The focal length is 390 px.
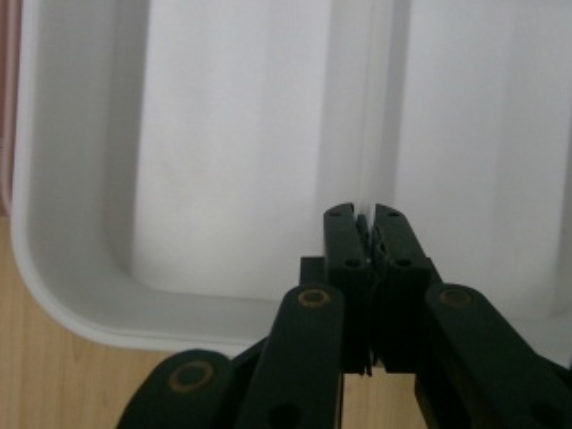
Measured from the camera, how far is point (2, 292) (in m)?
0.335

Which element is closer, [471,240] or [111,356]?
[471,240]

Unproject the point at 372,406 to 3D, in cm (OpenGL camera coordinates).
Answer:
(6.6, -14.6, -28.8)

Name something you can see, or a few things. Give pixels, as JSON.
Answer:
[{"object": "tray", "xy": [210, 179]}]

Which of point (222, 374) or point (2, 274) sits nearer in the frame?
point (222, 374)

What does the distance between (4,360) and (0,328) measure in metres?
0.027

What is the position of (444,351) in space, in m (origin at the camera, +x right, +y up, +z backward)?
(0.026, -0.023, -0.063)

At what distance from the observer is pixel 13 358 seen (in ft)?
1.102

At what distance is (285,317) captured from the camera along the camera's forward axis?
0.226ft

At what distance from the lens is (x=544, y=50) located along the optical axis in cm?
18.7

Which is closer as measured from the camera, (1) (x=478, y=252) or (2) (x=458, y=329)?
(2) (x=458, y=329)

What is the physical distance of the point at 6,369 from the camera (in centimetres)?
33.7

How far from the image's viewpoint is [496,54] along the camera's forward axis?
0.623ft

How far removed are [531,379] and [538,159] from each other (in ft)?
0.580

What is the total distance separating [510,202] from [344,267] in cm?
15.4

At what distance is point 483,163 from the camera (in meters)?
0.193

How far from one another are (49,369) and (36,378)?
1.4cm

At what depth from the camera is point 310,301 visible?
75mm
